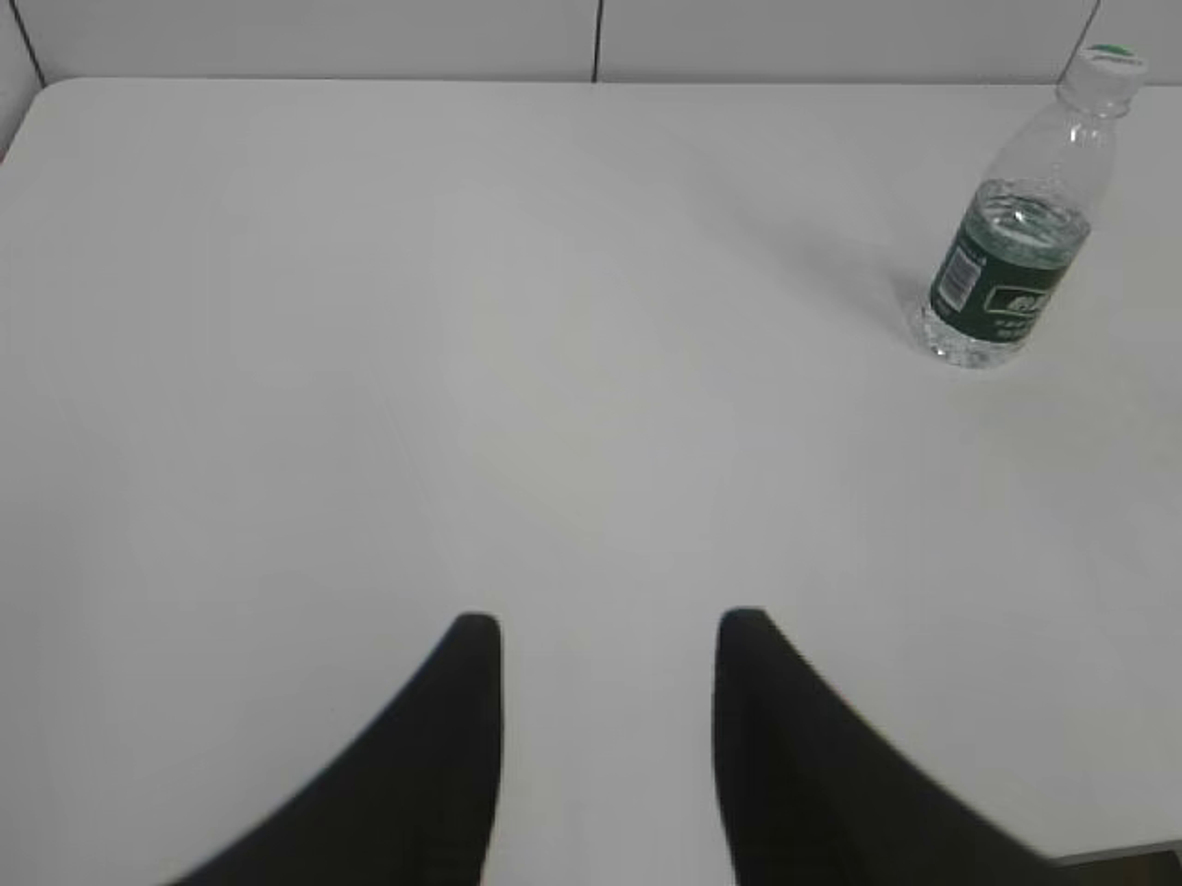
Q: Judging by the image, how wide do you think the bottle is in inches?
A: Approximately 2.2 inches.
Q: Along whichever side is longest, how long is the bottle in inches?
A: Approximately 6.7 inches.
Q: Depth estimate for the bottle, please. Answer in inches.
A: Approximately 18.0 inches.
